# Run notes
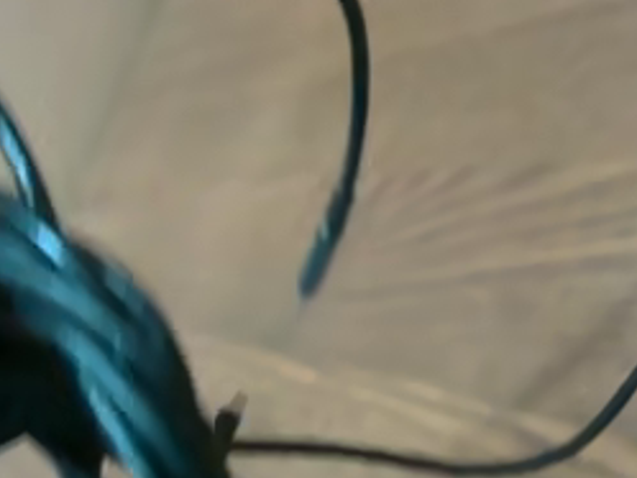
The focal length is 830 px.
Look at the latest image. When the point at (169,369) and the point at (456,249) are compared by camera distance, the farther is the point at (456,249).
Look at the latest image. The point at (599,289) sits 33.9 cm from the camera.
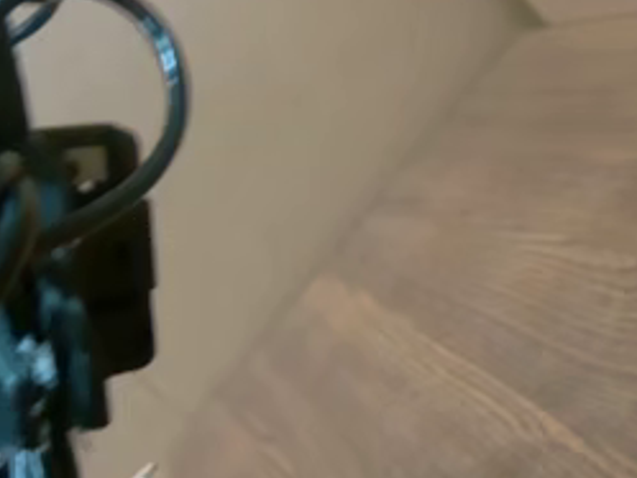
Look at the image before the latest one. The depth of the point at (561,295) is 35.3 cm.
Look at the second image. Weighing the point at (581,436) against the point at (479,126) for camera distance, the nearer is the point at (581,436).
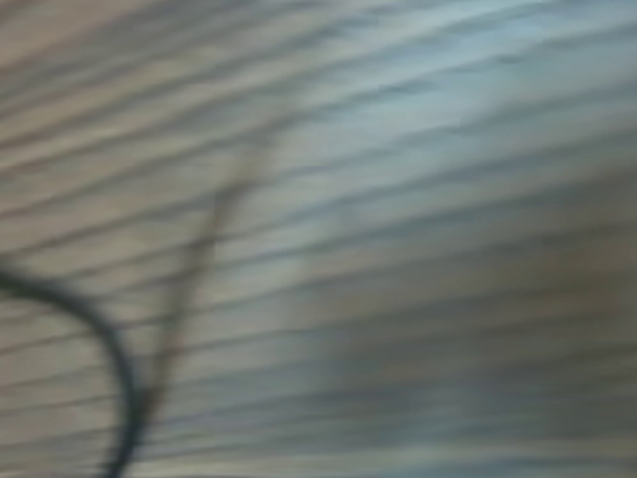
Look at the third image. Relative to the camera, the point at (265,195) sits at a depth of 19.5 cm.
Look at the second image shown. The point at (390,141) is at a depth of 100.9 cm.
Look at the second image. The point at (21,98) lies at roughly 21.5 cm from the camera.
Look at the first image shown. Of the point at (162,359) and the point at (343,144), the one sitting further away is the point at (343,144).
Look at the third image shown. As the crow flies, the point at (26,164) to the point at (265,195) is 6.1 cm.
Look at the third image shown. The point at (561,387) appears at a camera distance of 18.3 cm.
